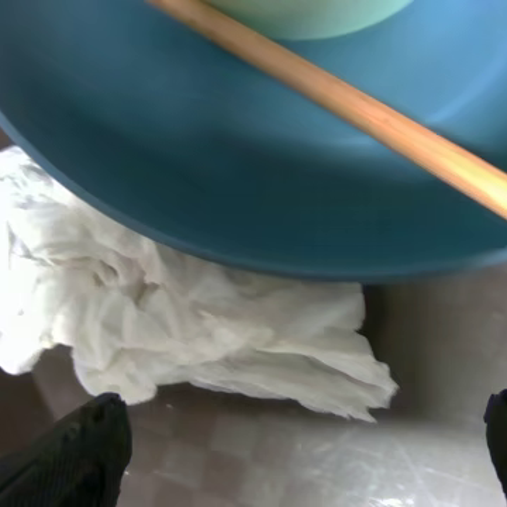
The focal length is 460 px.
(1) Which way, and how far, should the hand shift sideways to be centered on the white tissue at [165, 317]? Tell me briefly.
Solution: I'd say 35 millimetres left.
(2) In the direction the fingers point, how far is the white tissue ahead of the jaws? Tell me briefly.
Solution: 29 millimetres.
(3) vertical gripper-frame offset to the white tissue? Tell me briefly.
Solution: Go 5 millimetres up.
